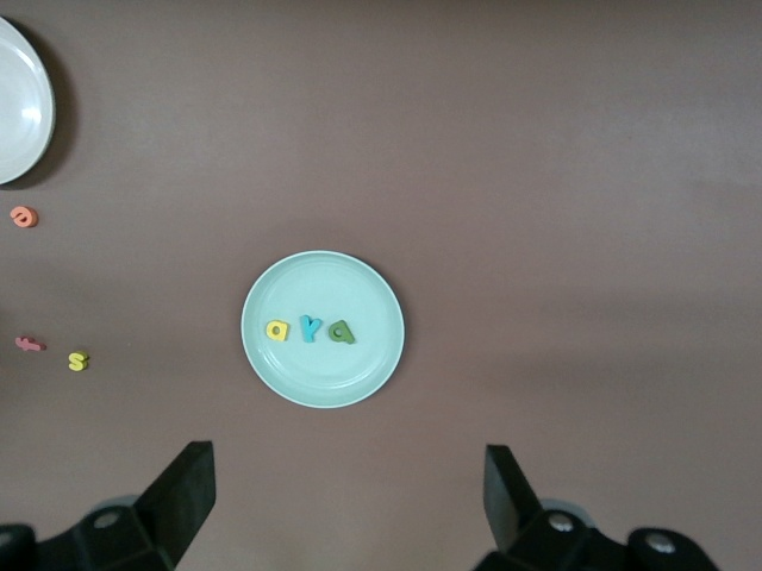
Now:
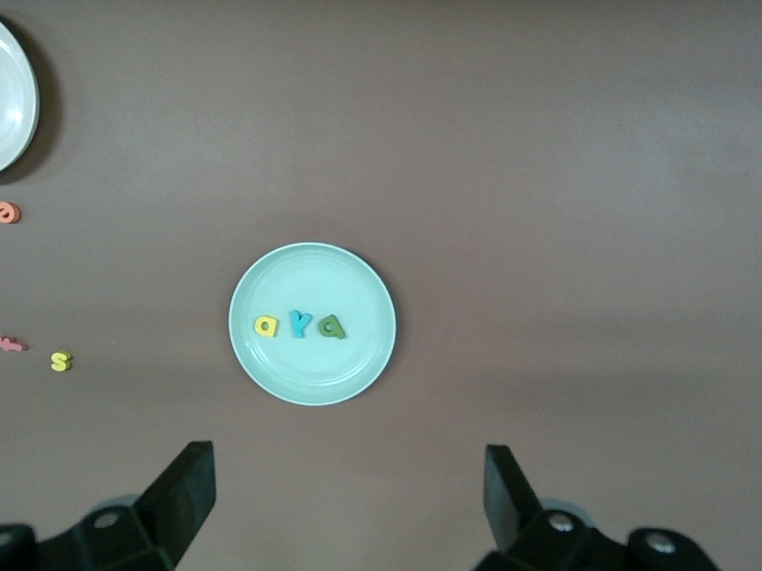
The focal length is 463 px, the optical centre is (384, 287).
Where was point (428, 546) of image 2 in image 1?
[432, 543]
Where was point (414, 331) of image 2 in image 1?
[422, 337]
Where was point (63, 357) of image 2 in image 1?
[80, 357]
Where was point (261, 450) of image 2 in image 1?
[271, 449]
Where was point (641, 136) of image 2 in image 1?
[650, 148]
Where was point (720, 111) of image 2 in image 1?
[731, 124]
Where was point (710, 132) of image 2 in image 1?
[719, 145]
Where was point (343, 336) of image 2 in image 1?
[352, 340]
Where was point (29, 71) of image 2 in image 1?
[45, 79]
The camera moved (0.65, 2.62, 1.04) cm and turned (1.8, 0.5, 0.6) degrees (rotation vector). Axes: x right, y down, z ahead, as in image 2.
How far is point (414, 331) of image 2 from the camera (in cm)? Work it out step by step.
Same point in image 1: (422, 337)
Lens distortion: small
With the camera's turn undone = (422, 337) rotated by (-1.8, -0.5, -0.6) degrees = (419, 351)
Parallax in y = 351 - 331 = 20 px
Pixels from centre = 351 - 287 = 64 px
Depth = (focal length * move down - pixels from centre * move ahead) / parallax = (463 * 2.62 - 64 * 1.04) / 20 = (1213.06 - 66.56) / 20 = 1146.5 / 20 = 57.3 cm
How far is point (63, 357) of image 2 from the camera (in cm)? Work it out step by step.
Same point in image 1: (80, 357)
Lens distortion: small
With the camera's turn undone = (80, 357) rotated by (-1.8, -0.5, -0.6) degrees = (73, 376)
Parallax in y = 376 - 357 = 19 px
Pixels from centre = 376 - 287 = 89 px
Depth = (focal length * move down - pixels from centre * move ahead) / parallax = (463 * 2.62 - 89 * 1.04) / 19 = (1213.06 - 92.56) / 19 = 1120.5 / 19 = 59.0 cm
